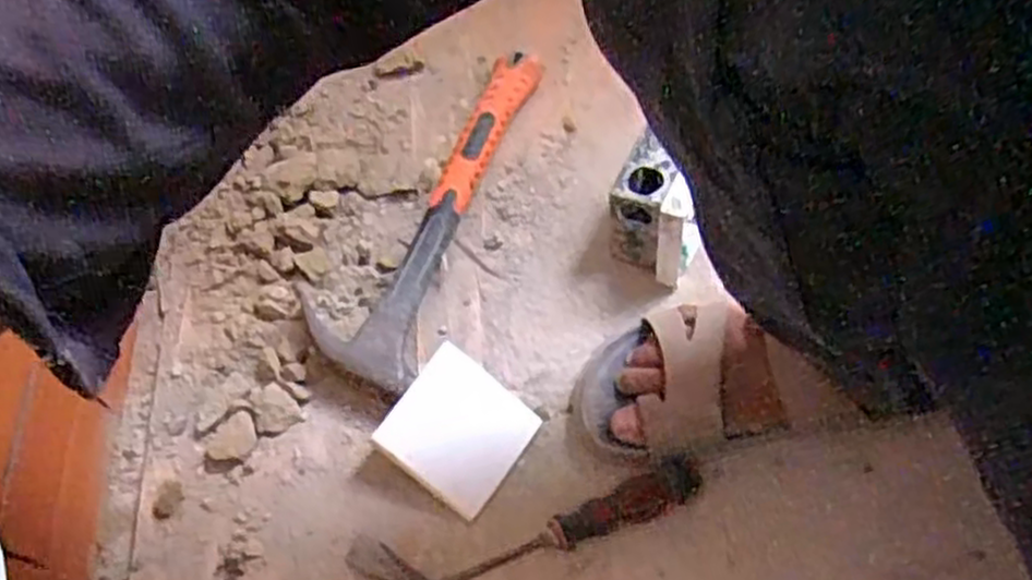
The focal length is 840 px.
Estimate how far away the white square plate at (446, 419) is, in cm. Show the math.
Edges: (401, 395), (507, 475)
Physical size across the line of sight ≈ 8.8 cm
Size in pixels = √((507 - 401)² + (475 - 395)²) = 133 px
Depth = focal length · physical size / size in pixels = 840 · 8.8 / 133 = 55.6 cm
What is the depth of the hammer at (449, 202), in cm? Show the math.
Edges: (515, 52), (374, 388)
Physical size across the line of sight ≈ 27.4 cm
Size in pixels = √((515 - 374)² + (388 - 52)²) = 364 px
Depth = focal length · physical size / size in pixels = 840 · 27.4 / 364 = 63.2 cm
